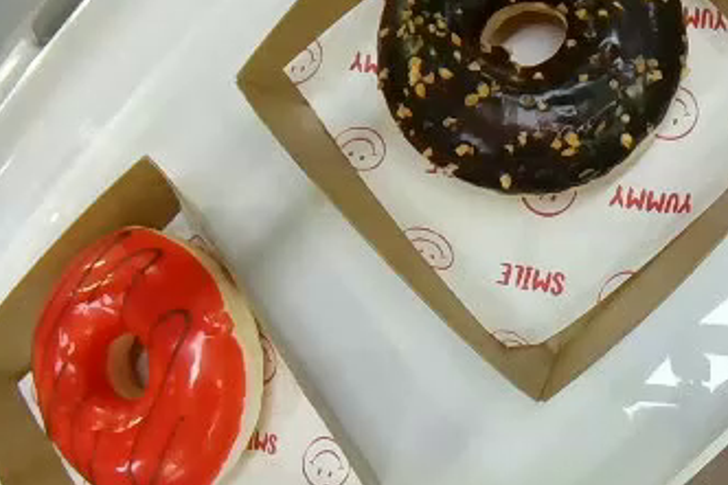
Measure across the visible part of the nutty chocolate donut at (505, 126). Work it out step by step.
True size ~ 9.0 cm
Edges: (378, 44), (685, 44)
Size in pixels = 685 - 378 = 307 px
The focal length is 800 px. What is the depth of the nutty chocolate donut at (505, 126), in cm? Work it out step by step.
Depth = focal length * true size / size in pixels = 800 * 9.0 / 307 = 23.5 cm
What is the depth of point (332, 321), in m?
0.258
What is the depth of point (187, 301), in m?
0.237
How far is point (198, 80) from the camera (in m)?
0.282
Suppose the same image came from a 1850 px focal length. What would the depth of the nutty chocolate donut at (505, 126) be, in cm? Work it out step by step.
Depth = focal length * true size / size in pixels = 1850 * 9.0 / 307 = 54.2 cm
